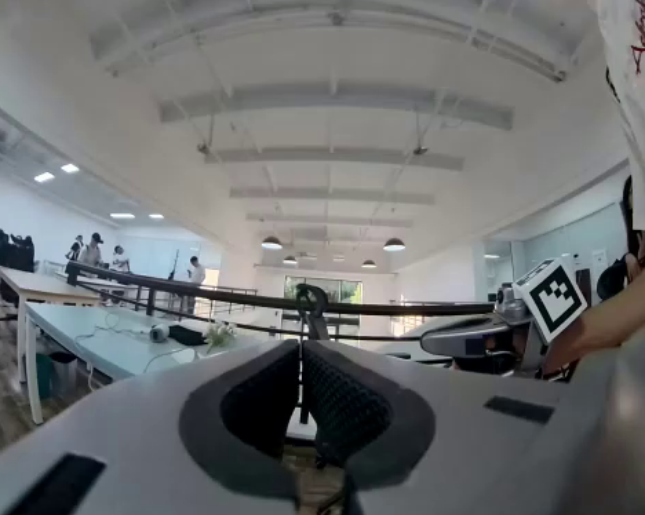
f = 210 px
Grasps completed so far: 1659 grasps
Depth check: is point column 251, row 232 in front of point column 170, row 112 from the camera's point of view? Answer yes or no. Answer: No.
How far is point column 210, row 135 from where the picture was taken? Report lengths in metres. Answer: 2.52
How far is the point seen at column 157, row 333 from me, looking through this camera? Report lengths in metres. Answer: 0.76
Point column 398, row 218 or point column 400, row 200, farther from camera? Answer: point column 398, row 218
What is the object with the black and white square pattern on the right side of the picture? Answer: It is a white block with a black and white square marker printed on it.
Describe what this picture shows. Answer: A gripper with dark padded fingers points into a bright white room with ceiling beams, hanging lamps, tables, a dark railing, a few people in the background and an arm at the right beside a black and white marker.
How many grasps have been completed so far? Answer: So far, 1659 grasps have been completed.
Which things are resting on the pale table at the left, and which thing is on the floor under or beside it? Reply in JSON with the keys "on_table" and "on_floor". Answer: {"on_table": ["cables", "small white device", "dark item"], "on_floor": ["bin"]}
